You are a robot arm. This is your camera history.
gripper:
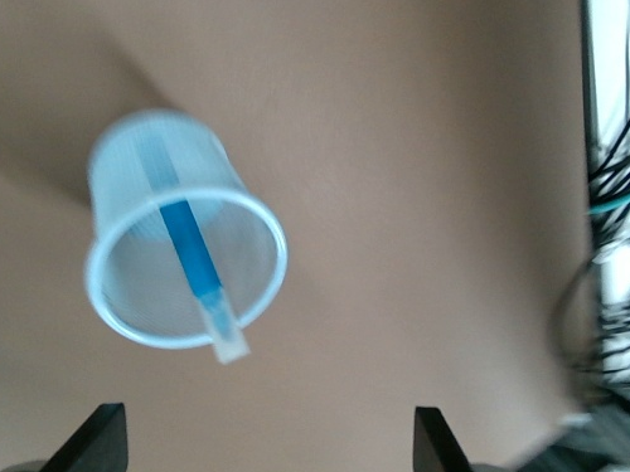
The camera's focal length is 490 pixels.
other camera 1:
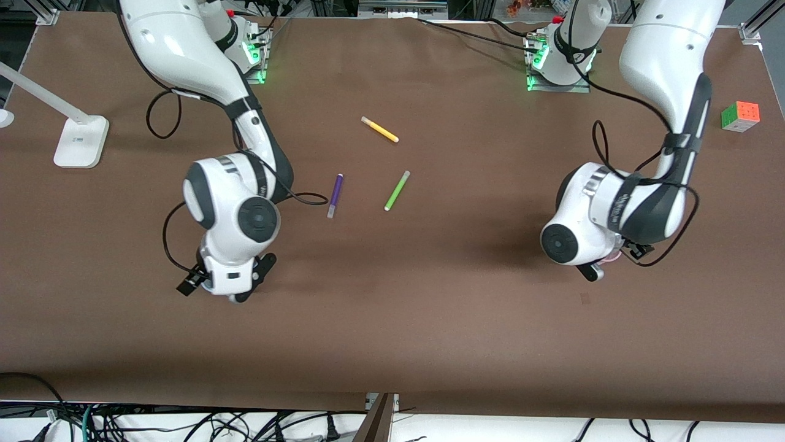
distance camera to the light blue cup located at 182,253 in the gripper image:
234 mm
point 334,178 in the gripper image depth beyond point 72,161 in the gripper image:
77 mm
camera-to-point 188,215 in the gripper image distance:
235 mm
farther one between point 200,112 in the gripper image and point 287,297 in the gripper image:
point 287,297 in the gripper image
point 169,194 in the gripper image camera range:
194 mm
